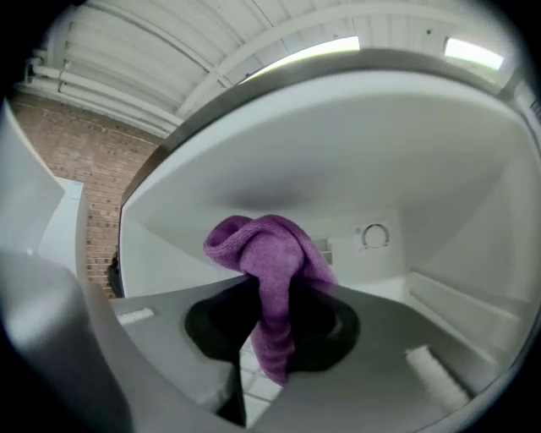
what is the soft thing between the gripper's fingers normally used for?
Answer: it's normally used for wiping or drying things.
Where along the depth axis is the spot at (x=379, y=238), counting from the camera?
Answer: Maybe 16.5 cm.
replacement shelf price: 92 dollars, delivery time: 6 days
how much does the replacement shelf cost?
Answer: 92 dollars
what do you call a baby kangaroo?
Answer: a joey
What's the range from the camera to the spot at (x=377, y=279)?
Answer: Estimated at 15.7 cm.
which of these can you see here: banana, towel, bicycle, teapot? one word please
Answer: towel
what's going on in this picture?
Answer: a gripper is holding a purple cloth inside a white, box-like interior, with a brick wall and a white ceiling in the background.
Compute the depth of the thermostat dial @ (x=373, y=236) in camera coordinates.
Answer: It's roughly 17.0 cm from the lens.
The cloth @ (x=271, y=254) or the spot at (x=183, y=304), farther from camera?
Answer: the cloth @ (x=271, y=254)
